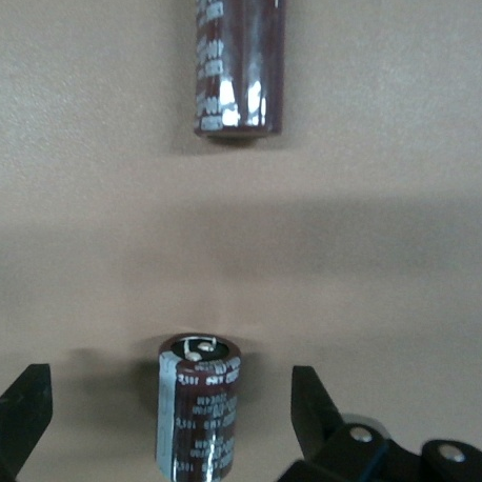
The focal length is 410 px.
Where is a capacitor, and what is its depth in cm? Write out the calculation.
Location: (199, 365)
Edges: (158, 406), (235, 409)
Apparent size = sqrt((235 - 158)^2 + (409 - 406)^2) = 77 px
Real size: about 2.7 cm
Depth = focal length * real size / apparent size = 410 * 2.7 / 77 = 14.4 cm
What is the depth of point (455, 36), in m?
0.15
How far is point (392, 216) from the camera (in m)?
0.16
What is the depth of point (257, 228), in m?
0.16
